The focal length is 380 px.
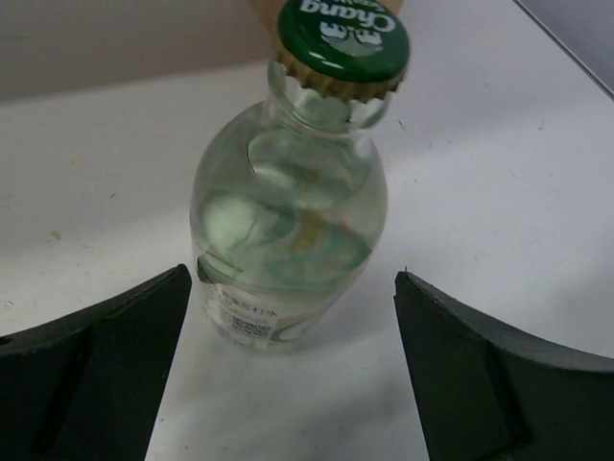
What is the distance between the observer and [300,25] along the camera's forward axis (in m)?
0.072

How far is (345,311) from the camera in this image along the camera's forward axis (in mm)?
222

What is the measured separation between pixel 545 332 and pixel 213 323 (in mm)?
212

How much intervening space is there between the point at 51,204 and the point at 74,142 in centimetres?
4.6

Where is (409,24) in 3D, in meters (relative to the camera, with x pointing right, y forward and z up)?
(0.106, 0.380, 0.213)

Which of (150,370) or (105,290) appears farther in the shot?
(105,290)

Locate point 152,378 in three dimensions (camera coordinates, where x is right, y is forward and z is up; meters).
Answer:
(-0.048, 0.116, -0.045)

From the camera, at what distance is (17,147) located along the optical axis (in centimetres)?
22.6

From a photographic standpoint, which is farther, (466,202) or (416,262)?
(466,202)

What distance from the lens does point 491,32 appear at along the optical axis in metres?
0.409

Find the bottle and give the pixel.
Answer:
(288, 222)

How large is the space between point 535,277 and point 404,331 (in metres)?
0.180

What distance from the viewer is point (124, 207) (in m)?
0.222

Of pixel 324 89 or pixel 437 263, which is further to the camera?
pixel 437 263

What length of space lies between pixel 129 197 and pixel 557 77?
1.429 ft

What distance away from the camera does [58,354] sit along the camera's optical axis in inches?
2.84

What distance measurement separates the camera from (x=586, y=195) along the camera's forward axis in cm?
31.7

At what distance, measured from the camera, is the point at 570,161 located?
0.333 m
